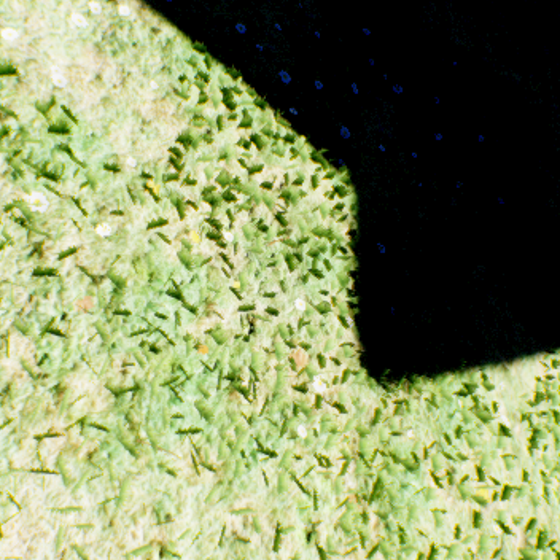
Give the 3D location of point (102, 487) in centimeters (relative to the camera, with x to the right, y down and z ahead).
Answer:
(-75, 87, 208)

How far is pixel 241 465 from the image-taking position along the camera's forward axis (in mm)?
2382

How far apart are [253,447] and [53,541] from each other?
3.15 feet

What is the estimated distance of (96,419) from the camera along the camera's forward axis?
2.16m

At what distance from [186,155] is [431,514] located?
99.2 inches

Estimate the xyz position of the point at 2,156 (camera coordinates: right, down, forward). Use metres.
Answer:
(-1.30, -0.57, 2.33)

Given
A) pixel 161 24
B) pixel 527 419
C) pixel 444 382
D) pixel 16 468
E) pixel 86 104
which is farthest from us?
pixel 527 419

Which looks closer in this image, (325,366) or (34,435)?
(34,435)

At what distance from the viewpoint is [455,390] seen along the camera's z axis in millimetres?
3655

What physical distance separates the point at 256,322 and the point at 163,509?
1039mm

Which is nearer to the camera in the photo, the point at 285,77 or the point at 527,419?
the point at 285,77

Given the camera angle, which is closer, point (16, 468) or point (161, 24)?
point (16, 468)

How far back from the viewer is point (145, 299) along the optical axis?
2464 mm

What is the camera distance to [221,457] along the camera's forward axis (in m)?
2.39

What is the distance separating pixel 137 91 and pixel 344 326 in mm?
1841

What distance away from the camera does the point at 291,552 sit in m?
2.42

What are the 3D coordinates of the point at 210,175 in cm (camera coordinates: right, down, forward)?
(-39, -58, 283)

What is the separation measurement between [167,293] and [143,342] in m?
0.30

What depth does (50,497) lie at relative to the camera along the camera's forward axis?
6.46 ft

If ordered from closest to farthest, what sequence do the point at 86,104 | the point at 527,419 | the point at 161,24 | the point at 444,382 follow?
the point at 86,104 < the point at 161,24 < the point at 444,382 < the point at 527,419

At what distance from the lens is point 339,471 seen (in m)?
2.70

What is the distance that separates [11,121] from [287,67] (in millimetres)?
2192

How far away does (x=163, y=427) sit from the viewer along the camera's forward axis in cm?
230
